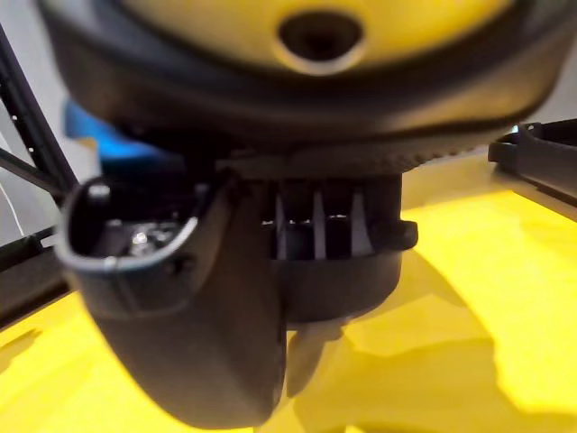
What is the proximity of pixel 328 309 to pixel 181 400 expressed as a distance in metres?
0.06

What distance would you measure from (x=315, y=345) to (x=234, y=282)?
0.08m

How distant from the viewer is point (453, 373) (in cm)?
10.4

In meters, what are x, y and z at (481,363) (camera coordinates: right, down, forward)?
(0.072, 0.055, 0.104)

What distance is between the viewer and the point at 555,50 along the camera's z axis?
45mm

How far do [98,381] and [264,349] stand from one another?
125mm

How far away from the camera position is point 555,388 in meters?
0.09

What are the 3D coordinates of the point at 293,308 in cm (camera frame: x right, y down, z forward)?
(0.0, 3.3, 10.2)

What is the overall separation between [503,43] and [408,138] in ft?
0.07

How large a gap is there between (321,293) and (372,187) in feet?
0.14

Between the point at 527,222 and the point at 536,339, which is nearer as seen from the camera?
the point at 536,339

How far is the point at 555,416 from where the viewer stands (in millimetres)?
82

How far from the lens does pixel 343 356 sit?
0.400ft

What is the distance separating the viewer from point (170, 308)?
1.95 inches

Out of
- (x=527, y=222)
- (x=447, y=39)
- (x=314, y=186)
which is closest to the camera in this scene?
(x=447, y=39)

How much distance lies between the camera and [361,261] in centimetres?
9.7

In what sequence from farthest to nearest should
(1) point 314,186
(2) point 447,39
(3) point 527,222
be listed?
(3) point 527,222, (1) point 314,186, (2) point 447,39

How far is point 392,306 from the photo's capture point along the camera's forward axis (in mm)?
136

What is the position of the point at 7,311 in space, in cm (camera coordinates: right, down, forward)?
(-25.4, 8.1, 23.7)

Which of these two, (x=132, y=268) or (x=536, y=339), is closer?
(x=132, y=268)

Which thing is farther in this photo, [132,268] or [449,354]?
[449,354]

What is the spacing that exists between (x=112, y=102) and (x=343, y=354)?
122 millimetres

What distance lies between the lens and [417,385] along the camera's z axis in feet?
0.34
